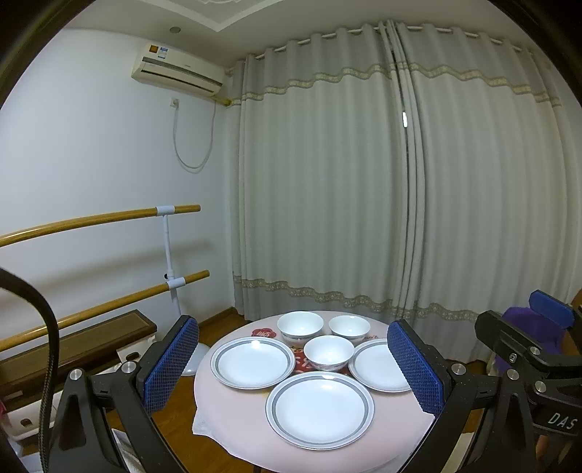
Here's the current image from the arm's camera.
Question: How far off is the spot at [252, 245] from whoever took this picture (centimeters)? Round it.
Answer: Its depth is about 181 cm.

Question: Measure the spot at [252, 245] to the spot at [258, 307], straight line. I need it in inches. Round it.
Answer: It's about 21 in.

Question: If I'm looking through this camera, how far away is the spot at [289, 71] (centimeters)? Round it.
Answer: About 131 cm from the camera.

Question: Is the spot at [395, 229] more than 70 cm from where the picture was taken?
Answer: yes

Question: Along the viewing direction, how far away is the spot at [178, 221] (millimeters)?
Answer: Approximately 1552 mm.

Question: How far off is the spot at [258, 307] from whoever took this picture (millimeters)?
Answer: I'd estimate 1917 mm.

